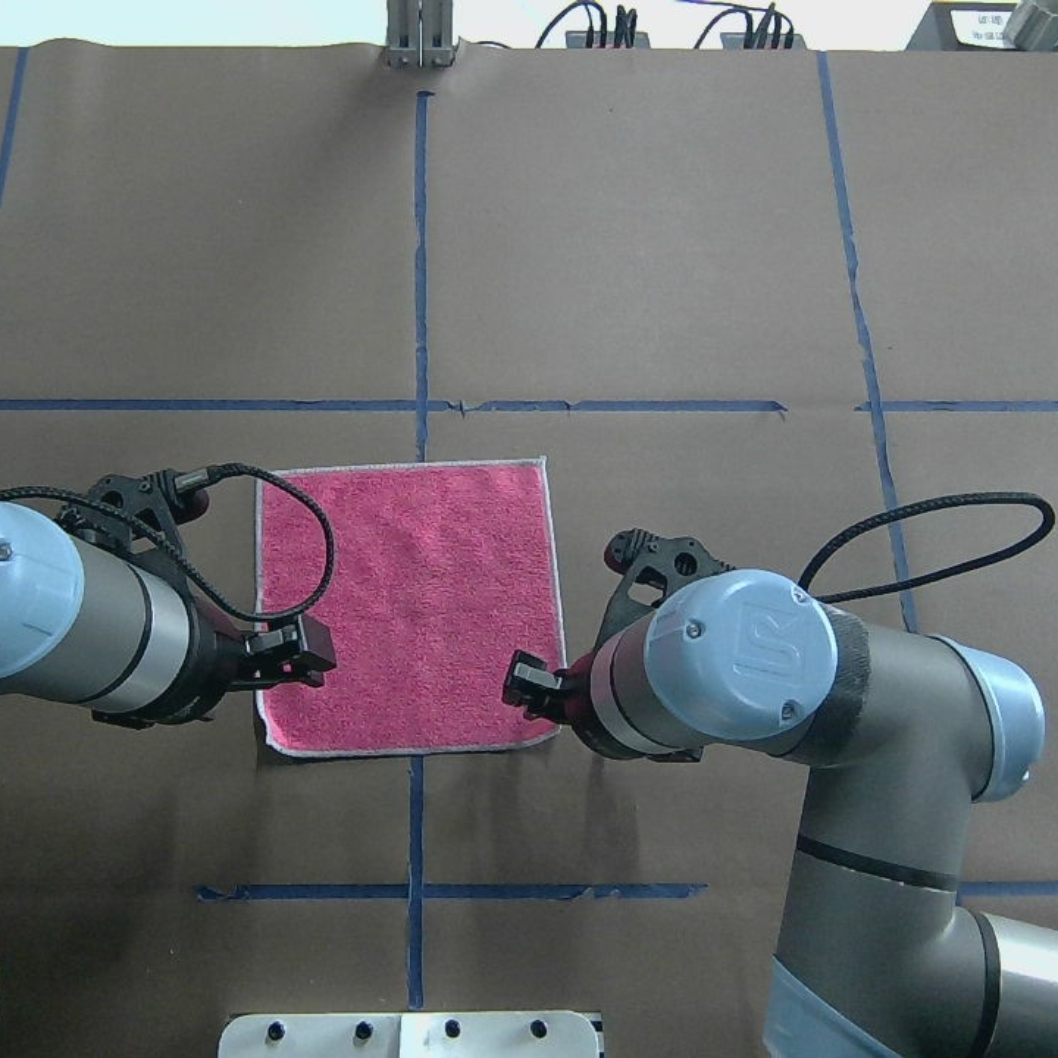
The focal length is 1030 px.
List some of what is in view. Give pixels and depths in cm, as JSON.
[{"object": "black rectangular tray", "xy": [945, 27], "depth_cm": 110.4}, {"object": "aluminium frame post", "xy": [419, 34], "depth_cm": 99.1}, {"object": "small steel cup", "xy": [1033, 25], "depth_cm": 107.5}, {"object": "white mounting post", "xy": [409, 1033], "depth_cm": 68.8}]
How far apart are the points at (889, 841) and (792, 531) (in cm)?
41.5
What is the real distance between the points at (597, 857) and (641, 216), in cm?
58.2
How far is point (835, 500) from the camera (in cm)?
86.8
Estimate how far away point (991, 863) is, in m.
0.767
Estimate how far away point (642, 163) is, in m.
0.990
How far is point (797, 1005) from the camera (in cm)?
48.7
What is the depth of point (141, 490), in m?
0.576
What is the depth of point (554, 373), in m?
0.907
